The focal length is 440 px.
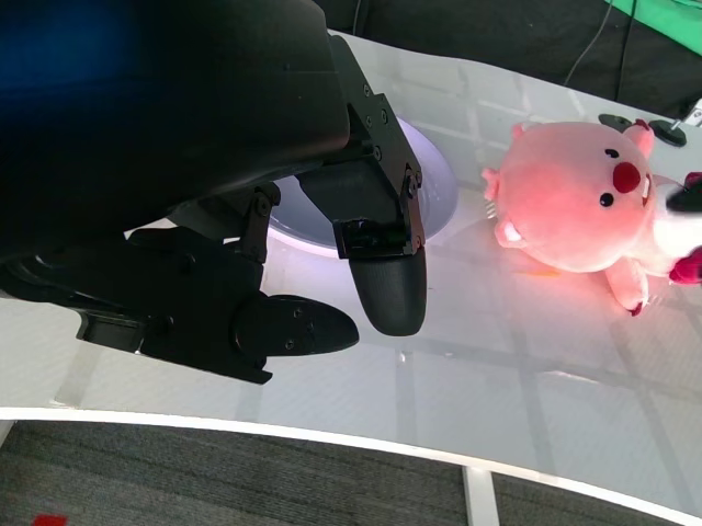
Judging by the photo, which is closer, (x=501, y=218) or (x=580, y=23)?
(x=501, y=218)

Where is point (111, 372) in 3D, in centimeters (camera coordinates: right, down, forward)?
(-12.8, 5.7, 22.5)

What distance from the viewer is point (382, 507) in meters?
0.850

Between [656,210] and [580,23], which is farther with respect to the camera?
[580,23]

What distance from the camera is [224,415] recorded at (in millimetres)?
226

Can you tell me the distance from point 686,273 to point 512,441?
0.666ft

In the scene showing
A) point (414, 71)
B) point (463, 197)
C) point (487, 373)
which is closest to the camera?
point (487, 373)

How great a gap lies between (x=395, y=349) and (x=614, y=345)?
18.3 cm

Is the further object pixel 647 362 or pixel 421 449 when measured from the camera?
pixel 647 362

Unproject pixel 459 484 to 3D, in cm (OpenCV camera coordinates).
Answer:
(21.7, 47.2, 91.8)

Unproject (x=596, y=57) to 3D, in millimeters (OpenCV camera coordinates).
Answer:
(504, -434, 907)

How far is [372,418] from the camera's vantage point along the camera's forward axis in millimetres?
246

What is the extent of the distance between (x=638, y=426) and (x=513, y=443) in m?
0.101

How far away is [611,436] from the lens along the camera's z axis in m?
0.279

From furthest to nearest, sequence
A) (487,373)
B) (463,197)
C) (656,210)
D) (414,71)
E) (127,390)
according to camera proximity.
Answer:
(414,71)
(463,197)
(656,210)
(487,373)
(127,390)

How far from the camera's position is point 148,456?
31.50 inches

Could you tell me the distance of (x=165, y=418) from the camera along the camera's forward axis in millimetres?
220

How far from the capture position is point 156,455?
2.640 ft

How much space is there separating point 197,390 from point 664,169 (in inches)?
23.95

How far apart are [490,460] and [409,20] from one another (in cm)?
96.9

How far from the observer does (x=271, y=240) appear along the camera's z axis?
0.307m

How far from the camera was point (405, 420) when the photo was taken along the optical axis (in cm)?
25.0

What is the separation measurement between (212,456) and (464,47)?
1.012 meters
